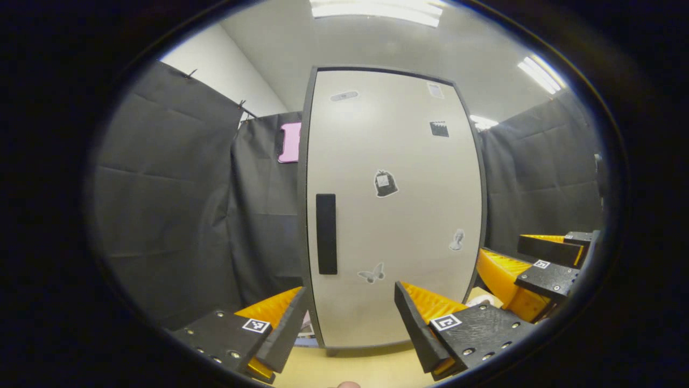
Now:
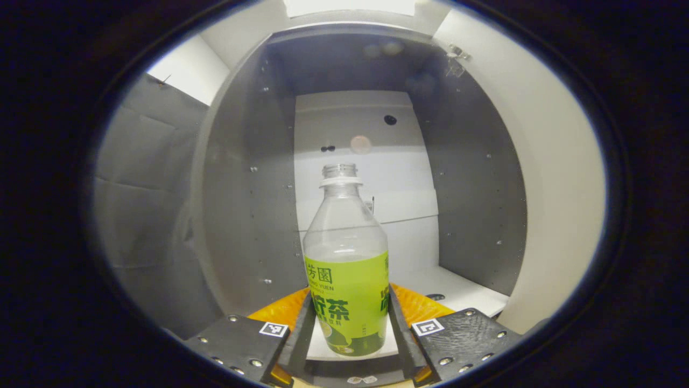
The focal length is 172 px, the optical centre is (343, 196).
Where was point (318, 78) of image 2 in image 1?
hidden
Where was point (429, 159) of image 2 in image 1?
hidden
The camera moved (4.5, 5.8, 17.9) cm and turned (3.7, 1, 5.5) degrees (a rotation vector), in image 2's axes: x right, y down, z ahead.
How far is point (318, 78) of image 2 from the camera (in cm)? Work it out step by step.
In image 1: hidden, so can't triangulate
Estimated depth ≈ 36.3 cm
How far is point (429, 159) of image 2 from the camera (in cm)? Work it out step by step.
In image 1: hidden, so can't triangulate
Estimated depth ≈ 42.1 cm
